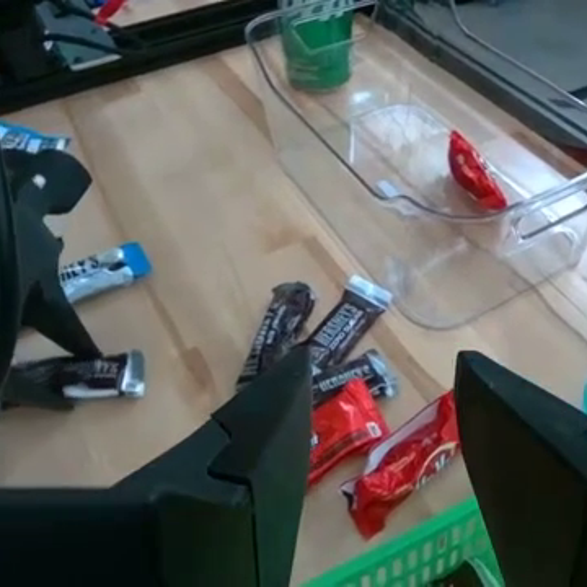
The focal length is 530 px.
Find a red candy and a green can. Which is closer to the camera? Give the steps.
Red candy: at (411, 455), depth ≈ 26.5 cm
Green can: at (318, 25), depth ≈ 45.1 cm
Depths: 26.5 < 45.1
Closer to the camera: red candy
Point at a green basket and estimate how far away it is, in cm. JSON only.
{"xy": [411, 560], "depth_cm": 21.2}
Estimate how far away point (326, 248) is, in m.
0.38
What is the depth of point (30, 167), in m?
0.28
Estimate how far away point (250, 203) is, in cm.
41.3
